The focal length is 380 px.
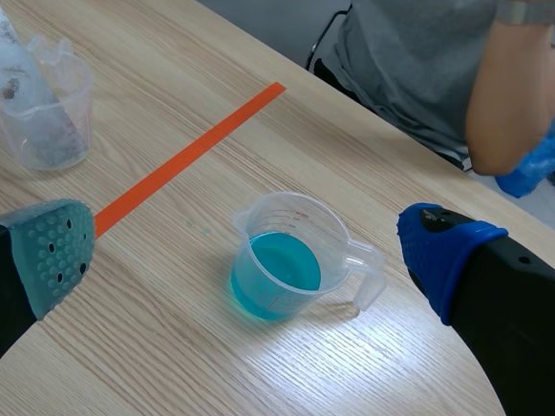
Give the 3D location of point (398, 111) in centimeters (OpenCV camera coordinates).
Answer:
(24.7, -19.7, 75.6)

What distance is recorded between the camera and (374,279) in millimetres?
312

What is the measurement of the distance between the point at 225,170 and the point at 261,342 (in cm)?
19.3

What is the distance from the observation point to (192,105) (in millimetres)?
470

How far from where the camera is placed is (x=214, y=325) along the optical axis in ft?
1.072

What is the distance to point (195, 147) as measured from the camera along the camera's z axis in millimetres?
434

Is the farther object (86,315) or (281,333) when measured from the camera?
(281,333)

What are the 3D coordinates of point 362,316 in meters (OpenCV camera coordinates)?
(0.084, 0.107, 0.367)

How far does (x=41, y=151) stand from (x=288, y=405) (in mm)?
309

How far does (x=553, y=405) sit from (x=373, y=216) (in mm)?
386

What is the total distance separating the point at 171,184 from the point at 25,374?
0.676 feet

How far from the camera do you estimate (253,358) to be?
0.319 meters

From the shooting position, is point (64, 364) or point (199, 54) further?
point (199, 54)

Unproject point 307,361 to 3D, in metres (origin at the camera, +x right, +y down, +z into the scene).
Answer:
(0.026, 0.135, 0.329)

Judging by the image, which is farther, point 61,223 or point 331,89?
point 331,89

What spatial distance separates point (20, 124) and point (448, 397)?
44.2 cm

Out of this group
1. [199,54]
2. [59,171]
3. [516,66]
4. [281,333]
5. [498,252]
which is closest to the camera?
[498,252]

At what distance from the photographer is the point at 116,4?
0.547 meters

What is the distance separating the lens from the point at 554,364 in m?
0.063

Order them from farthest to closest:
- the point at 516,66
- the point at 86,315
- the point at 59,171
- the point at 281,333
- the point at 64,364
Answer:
the point at 516,66 → the point at 59,171 → the point at 281,333 → the point at 86,315 → the point at 64,364

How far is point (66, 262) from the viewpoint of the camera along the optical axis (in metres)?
0.097

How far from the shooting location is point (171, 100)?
0.467 meters

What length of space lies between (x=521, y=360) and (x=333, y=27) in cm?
98.1
